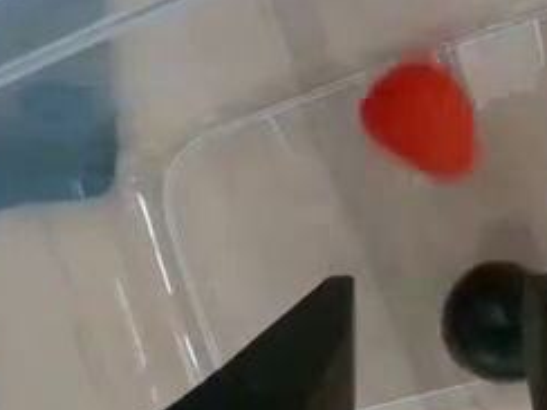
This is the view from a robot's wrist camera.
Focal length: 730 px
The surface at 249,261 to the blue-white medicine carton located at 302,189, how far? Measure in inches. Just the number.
Not in this picture.
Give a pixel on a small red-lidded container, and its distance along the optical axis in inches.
Not visible.
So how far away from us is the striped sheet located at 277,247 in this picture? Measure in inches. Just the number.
Not in frame.
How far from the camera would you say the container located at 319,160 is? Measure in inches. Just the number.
7.0
